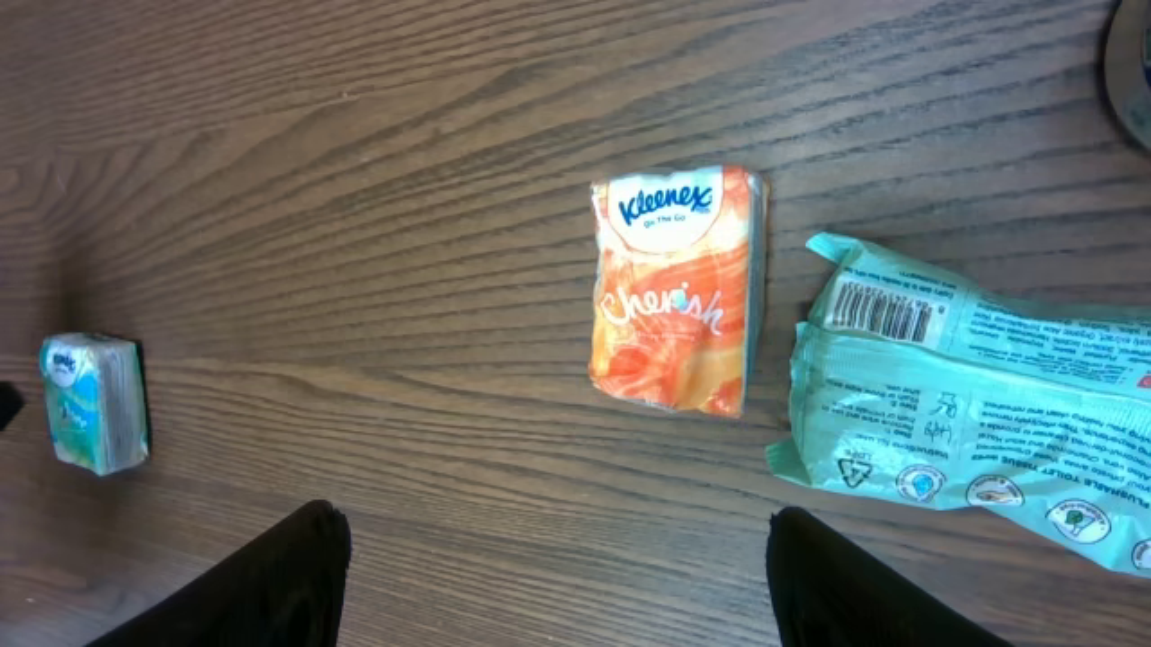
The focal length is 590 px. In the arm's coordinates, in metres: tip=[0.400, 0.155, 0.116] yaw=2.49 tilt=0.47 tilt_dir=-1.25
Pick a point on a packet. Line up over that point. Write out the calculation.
Packet: pixel (90, 362)
Going straight down, the gripper lands at: (690, 384)
Error right in the picture ≈ -0.329 m
Error up in the picture ≈ -0.028 m, ignoring height (the point only appears above the landing spot because of the viewpoint)
Picture right, in the arm's axes = (cos(yaw), sin(yaw)) = (cos(2.49), sin(2.49)) = (-0.795, 0.606)
Picture up, in the arm's axes = (-sin(yaw), cos(yaw)) = (-0.606, -0.795)
Move = error right * picture right + error up * picture up = -0.329 * (-0.795, 0.606) + (-0.028) * (-0.606, -0.795) = (0.279, -0.177) m
New position = tip + move = (0.400, 0.155) + (0.279, -0.177) = (0.679, -0.022) m
Length of the move = sqrt(0.279^2 + (-0.177)^2) = 0.330 m
Already lined up (within 0.02 m)? 0.330 >= 0.02, so no
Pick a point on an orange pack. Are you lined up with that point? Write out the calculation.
Orange pack: pixel (680, 221)
Going straight down, the gripper lands at: (690, 384)
Error right in the picture ≈ -0.005 m
Error up in the picture ≈ 0.051 m
Picture right, in the arm's axes = (cos(yaw), sin(yaw)) = (cos(2.49), sin(2.49)) = (-0.795, 0.606)
Picture up, in the arm's axes = (-sin(yaw), cos(yaw)) = (-0.606, -0.795)
Move = error right * picture right + error up * picture up = -0.005 * (-0.795, 0.606) + 0.051 * (-0.606, -0.795) = (-0.027, -0.044) m
New position = tip + move = (0.400, 0.155) + (-0.027, -0.044) = (0.373, 0.111) m
Length of the move = sqrt((-0.027)^2 + (-0.044)^2) = 0.052 m
Lined up (within 0.02 m)? 0.052 >= 0.02, so no
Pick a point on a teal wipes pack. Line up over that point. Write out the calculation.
Teal wipes pack: pixel (968, 403)
Going straight down, the gripper lands at: (690, 384)
Error right in the picture ≈ 0.075 m
Error up in the picture ≈ 0.003 m
Picture right, in the arm's axes = (cos(yaw), sin(yaw)) = (cos(2.49), sin(2.49)) = (-0.795, 0.606)
Picture up, in the arm's axes = (-sin(yaw), cos(yaw)) = (-0.606, -0.795)
Move = error right * picture right + error up * picture up = 0.075 * (-0.795, 0.606) + 0.003 * (-0.606, -0.795) = (-0.061, 0.043) m
New position = tip + move = (0.400, 0.155) + (-0.061, 0.043) = (0.339, 0.198) m
Length of the move = sqrt((-0.061)^2 + 0.043^2) = 0.075 m
Already lined up (within 0.02 m)? 0.075 >= 0.02, so no
